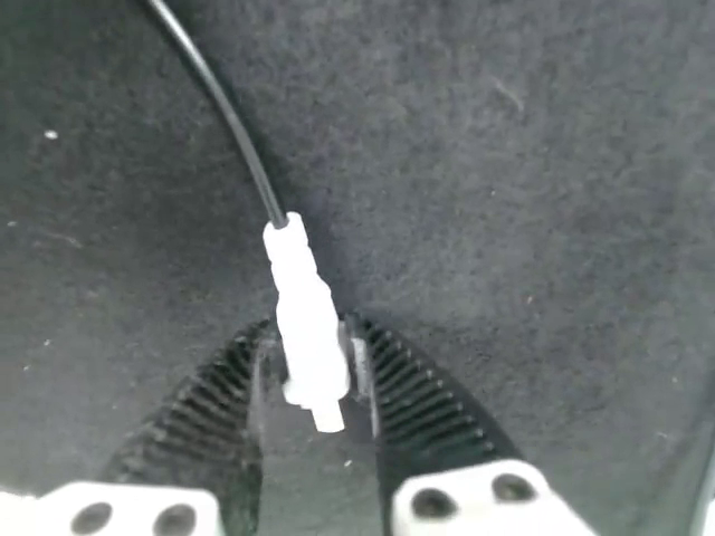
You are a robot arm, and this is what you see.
Q: What's the depth of the small white moulded plug at [297, 279] in this frame? Tell me briefly.
A: The depth is 10.8 centimeters.
Q: ok so the spot at pixel [689, 332] and the spot at pixel [226, 55], which one is further away from the camera in this shot
Tell me briefly.
A: The spot at pixel [689, 332], by depth.
Q: Checking: how far is the spot at pixel [62, 98] from my camera right now? Tell me briefly.
A: Somewhere near 9.6 centimeters.
